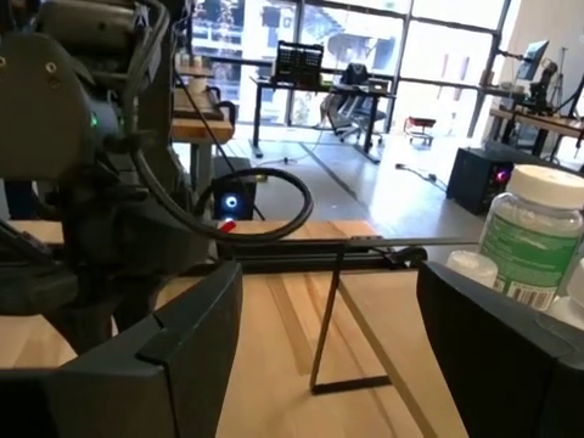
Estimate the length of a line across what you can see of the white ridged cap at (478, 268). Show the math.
Real size ~ 3.2 cm
Endpoints: (450, 254), (496, 277)
Apparent size = sqrt((496 - 450)**2 + (277 - 254)**2) = 51 px
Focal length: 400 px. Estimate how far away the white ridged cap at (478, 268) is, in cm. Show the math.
Distance from the camera = focal length * real size / apparent size = 400 * 3.2 / 51 = 25.1 cm
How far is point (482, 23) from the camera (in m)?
4.613
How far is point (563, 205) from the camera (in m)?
0.267
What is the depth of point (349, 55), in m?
4.606
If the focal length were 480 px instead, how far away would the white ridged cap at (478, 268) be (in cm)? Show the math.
Distance from the camera = focal length * real size / apparent size = 480 * 3.2 / 51 = 30.1 cm
